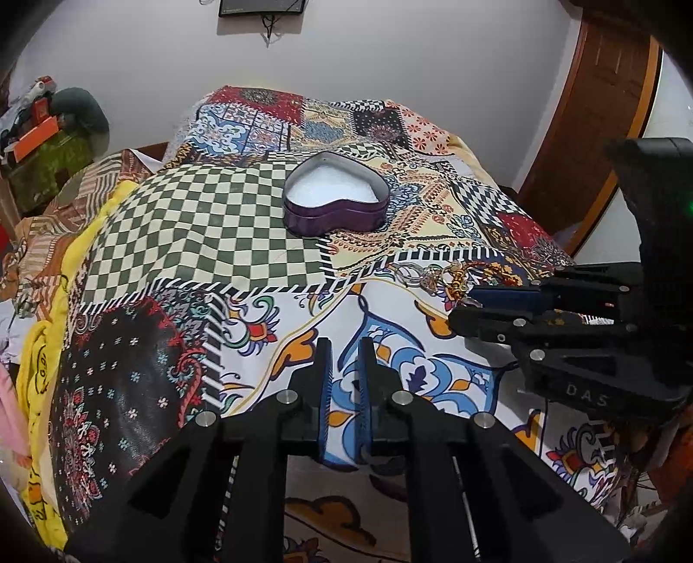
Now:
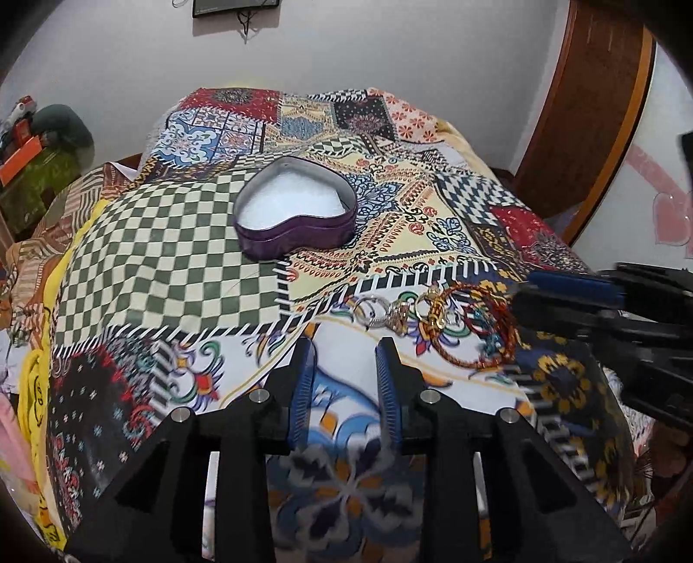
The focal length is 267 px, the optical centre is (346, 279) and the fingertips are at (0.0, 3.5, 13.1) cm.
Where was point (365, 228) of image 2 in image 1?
[395, 217]
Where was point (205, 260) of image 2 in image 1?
[252, 232]
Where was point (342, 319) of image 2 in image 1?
[386, 279]
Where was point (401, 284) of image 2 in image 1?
[429, 258]
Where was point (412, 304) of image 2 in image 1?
[439, 274]
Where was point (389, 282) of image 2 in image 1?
[420, 255]
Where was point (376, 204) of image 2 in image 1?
[401, 200]
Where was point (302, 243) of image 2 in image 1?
[340, 225]
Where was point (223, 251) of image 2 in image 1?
[269, 226]
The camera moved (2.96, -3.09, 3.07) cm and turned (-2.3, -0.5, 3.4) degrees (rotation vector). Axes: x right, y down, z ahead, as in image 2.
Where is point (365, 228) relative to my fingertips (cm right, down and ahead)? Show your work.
Same point in image 1: (395, 217)
Lens distortion: small
Corrected for the turn = (395, 217) rotated by (2.3, 0.5, -3.4) degrees = (394, 203)
Shift in x = 394 - 365 = 29 px
Pixels from centre = 394 - 346 = 48 px
Depth = (focal length * move right - pixels from centre * move ahead) / shift = (267 * 2.96 - 48 * 3.07) / 29 = (790.32 - 147.36) / 29 = 642.96 / 29 = 22.2 cm
Right of the camera = (x - centre x) * depth / focal length = (365 - 346) * 22.2 / 267 = 1.6 cm
Down from the camera = (y - centre y) * depth / focal length = (228 - 279) * 22.2 / 267 = -4.2 cm
Offset = (right, down, depth) - fingertips = (1.6, -4.2, 22.2) - (0.0, 3.5, 13.1) = (1.6, -7.7, 9.1) cm
If I closed now, would that point be between the fingertips? no
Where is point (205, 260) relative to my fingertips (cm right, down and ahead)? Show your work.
Same point in image 1: (252, 232)
Lens distortion: too large to triangulate
Estimated depth ≈ 19.5 cm
Right of the camera ≈ -11.5 cm
Down from the camera ≈ -1.5 cm
Offset = (right, down, depth) - fingertips = (-11.5, -1.5, 19.5) - (0.0, 3.5, 13.1) = (-11.5, -5.0, 6.4) cm
If I closed now, would that point be between the fingertips? no
